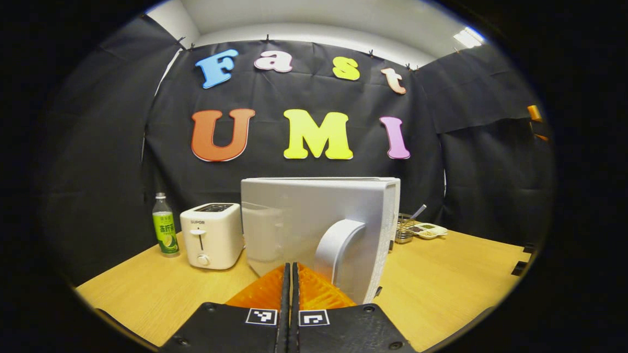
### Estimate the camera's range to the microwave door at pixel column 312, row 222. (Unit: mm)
169

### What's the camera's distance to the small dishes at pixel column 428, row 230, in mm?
538

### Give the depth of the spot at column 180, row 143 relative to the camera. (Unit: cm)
63.6

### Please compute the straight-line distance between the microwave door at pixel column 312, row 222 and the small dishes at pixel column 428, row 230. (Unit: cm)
60.4

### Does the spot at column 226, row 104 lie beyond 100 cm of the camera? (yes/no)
No.

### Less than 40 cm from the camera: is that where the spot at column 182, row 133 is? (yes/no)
No.

